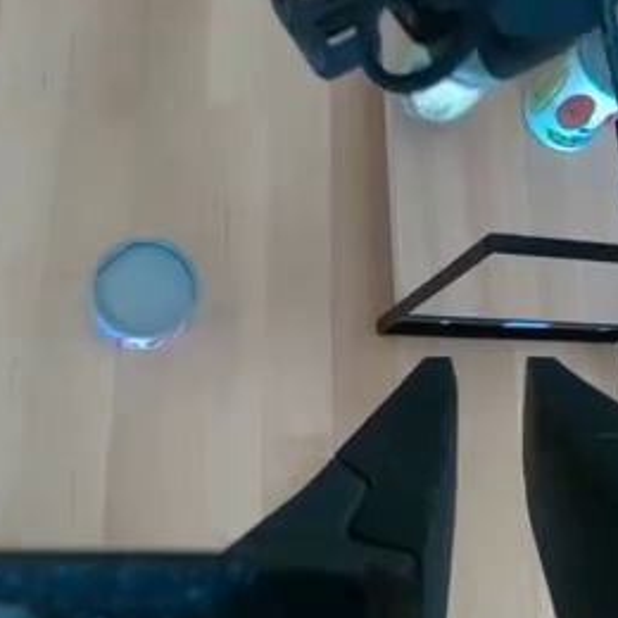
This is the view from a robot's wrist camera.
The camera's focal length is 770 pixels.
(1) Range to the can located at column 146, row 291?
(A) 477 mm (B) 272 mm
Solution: (A) 477 mm
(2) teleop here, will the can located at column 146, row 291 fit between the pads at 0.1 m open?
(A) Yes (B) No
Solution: (A) Yes
